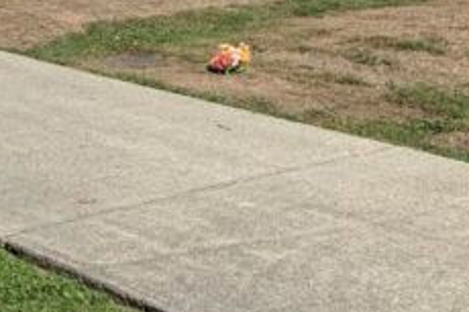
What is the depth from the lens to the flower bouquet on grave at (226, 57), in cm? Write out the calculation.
Opposite edges: (208, 59), (251, 59)
Real size parallel to the image plane ≈ 31.2 cm
Size in pixels = 251 − 208 = 43 px
Focal length ≈ 1260 px
Depth = focal length × real size / size in pixels = 1260 × 31.2 / 43 = 914.2 cm
